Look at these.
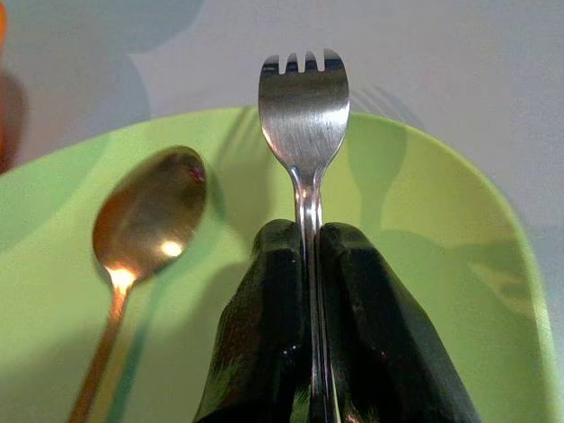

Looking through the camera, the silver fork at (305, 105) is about 110 millimetres away.
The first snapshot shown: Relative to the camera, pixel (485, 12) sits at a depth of 171 millimetres.
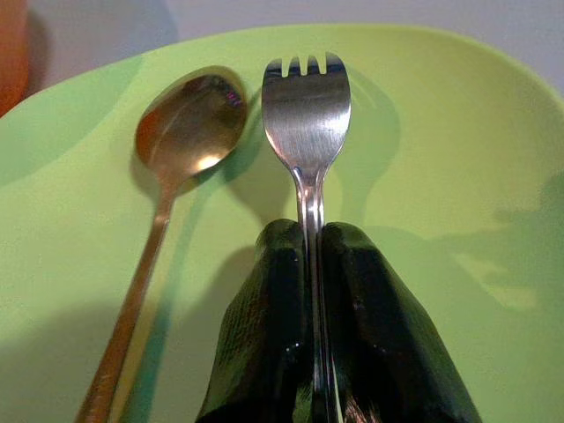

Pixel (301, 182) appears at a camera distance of 108 millimetres.
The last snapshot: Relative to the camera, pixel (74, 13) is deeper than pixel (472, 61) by 82 millimetres.
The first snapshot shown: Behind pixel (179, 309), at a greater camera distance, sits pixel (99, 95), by 80 millimetres.
